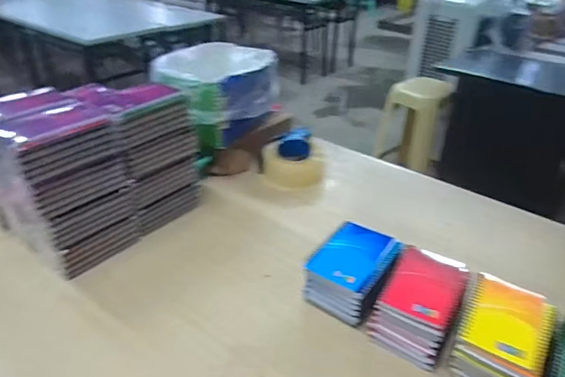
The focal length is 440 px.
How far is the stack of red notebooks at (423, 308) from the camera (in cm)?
60.3
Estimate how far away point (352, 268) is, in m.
0.611
